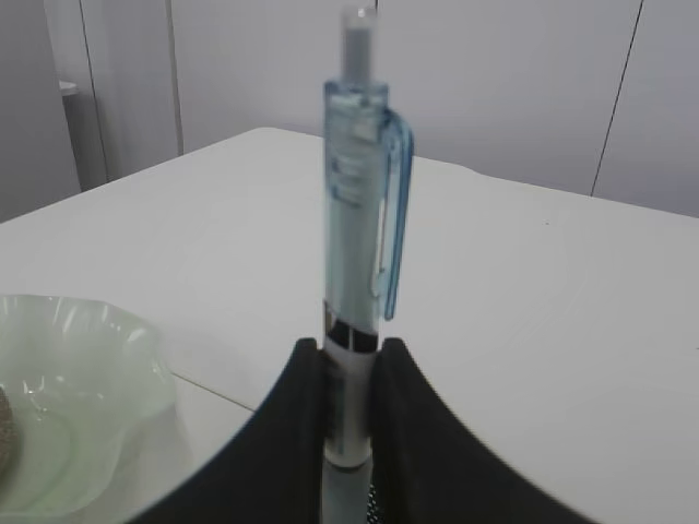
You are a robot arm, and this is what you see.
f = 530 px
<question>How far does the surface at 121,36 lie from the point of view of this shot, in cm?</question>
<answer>124.0 centimetres</answer>
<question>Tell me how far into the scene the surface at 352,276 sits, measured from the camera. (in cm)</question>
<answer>9.9 centimetres</answer>
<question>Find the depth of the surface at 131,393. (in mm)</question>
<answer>371 millimetres</answer>
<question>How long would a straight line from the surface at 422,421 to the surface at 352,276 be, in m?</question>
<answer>0.029 metres</answer>
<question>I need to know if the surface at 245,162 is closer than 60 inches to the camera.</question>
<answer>yes</answer>
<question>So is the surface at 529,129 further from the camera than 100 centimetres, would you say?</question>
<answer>no</answer>
